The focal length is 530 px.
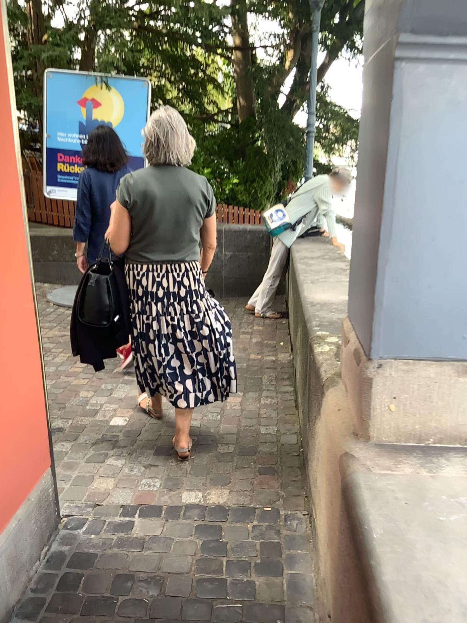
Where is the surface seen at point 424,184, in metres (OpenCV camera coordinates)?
(0.44, -0.29, 1.22)

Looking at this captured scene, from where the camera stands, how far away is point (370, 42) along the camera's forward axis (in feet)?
4.62

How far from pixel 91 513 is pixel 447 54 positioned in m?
2.03

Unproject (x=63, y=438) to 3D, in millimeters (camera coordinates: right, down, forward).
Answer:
(-897, 670, 2824)

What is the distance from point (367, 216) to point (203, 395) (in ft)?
4.55

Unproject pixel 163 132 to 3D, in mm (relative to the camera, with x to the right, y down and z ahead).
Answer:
(-312, -800, 2353)

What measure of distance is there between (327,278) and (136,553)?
207 centimetres

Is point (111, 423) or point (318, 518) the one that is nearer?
point (318, 518)

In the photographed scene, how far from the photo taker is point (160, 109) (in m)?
2.40

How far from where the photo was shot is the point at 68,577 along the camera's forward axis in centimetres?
187

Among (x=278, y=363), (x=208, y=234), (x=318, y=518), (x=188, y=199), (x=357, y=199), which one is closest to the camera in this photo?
(x=357, y=199)

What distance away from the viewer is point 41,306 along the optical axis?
4.91m

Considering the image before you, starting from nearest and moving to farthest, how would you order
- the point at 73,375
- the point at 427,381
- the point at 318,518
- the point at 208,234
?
the point at 427,381
the point at 318,518
the point at 208,234
the point at 73,375

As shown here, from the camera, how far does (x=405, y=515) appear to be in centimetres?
111

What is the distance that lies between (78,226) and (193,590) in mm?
2556

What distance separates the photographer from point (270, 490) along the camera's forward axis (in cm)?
237

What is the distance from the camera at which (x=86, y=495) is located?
2.32 metres

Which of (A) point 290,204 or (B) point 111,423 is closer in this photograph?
(B) point 111,423

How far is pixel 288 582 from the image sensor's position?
1.85 metres

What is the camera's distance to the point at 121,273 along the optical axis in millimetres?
2467

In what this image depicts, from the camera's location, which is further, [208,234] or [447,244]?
[208,234]

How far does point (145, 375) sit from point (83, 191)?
5.14 ft

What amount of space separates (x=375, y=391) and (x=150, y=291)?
1352mm
